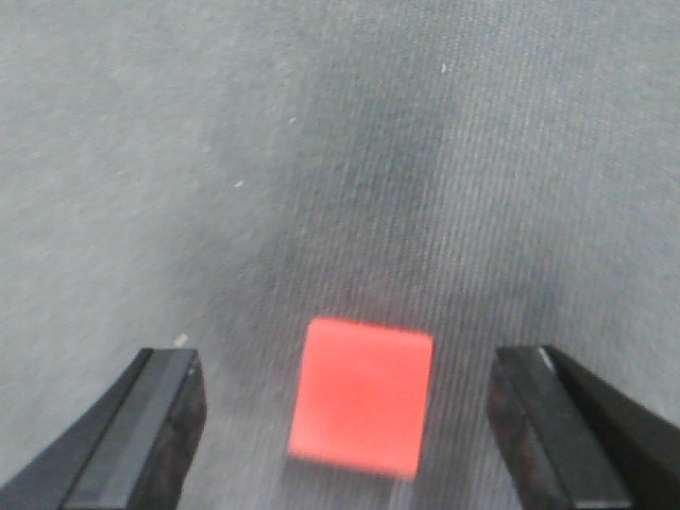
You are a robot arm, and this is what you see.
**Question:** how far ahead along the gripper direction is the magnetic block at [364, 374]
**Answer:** approx. 1.8 centimeters

